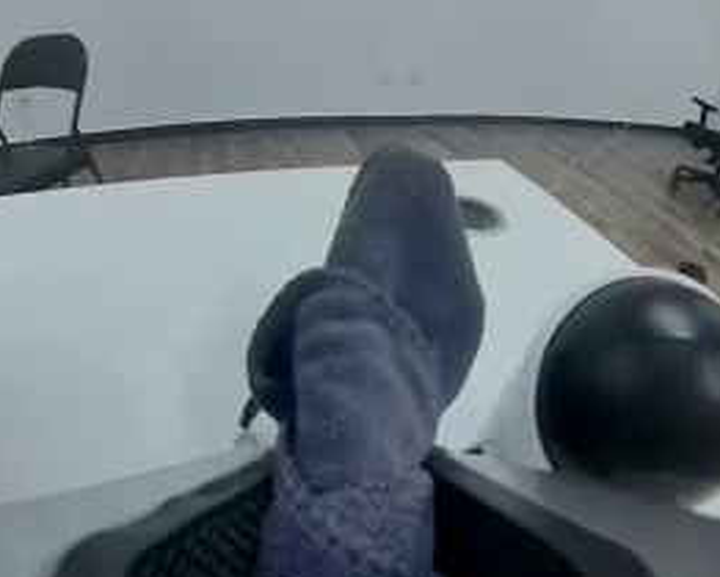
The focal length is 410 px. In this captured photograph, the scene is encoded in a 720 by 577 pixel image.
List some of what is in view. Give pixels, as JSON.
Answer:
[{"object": "cloth", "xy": [360, 443]}]

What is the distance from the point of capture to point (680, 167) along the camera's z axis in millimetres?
2394

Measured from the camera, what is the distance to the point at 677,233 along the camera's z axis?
1843mm

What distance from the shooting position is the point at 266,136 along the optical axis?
237.5 centimetres

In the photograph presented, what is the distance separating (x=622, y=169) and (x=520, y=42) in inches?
43.70

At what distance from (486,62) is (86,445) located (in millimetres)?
3012

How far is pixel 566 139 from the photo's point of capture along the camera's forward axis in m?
2.781

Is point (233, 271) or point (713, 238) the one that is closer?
point (233, 271)

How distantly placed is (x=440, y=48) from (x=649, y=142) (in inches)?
82.62

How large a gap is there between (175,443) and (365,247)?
0.386 ft

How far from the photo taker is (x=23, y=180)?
1.001 metres

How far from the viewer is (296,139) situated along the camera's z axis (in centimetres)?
236.6

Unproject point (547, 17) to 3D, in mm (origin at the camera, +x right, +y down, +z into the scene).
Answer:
(1306, -1849, 2394)

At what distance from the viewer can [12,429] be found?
14.7cm

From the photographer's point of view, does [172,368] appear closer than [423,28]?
Yes

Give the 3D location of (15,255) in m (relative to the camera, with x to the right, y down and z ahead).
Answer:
(-0.234, -0.018, 0.235)

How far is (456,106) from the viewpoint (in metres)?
2.676

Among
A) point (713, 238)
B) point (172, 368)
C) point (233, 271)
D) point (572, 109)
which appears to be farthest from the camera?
point (572, 109)
